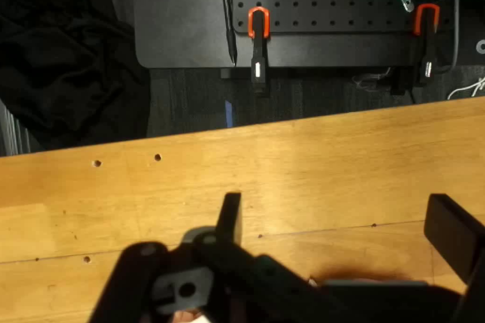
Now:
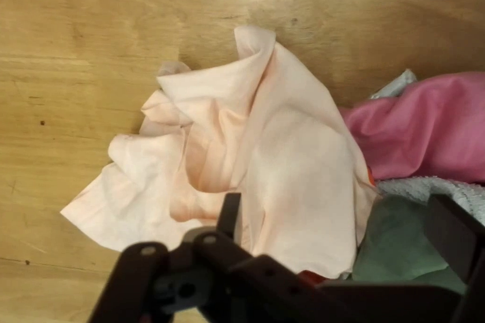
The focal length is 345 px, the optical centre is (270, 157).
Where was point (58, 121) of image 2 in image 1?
out of view
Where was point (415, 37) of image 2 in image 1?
[311, 258]
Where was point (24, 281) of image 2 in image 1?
out of view
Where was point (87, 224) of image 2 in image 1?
out of view
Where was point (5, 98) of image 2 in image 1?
out of view
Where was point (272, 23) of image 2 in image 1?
hidden
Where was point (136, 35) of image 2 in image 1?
hidden
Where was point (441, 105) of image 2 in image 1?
hidden
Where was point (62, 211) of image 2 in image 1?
out of view
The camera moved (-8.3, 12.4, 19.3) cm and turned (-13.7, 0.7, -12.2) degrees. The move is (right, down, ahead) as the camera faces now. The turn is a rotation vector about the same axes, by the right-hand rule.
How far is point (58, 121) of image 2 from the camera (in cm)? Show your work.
Same point in image 1: out of view, so can't triangulate
Depth ≈ 32.5 cm
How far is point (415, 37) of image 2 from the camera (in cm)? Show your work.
Same point in image 1: (311, 258)
Lens distortion: small
With the camera's turn undone = (311, 258) rotated by (13.7, -0.7, 12.2) degrees = (292, 179)
Parallax in y = 179 - 37 = 142 px
Pixels from centre = 179 - 157 = 22 px
Depth = (focal length × move down - pixels from centre × move ahead) / parallax = (345 × 12.4 - 22 × 19.3) / 142 = (4278 - 424.6) / 142 = 3853.4 / 142 = 27.1 cm
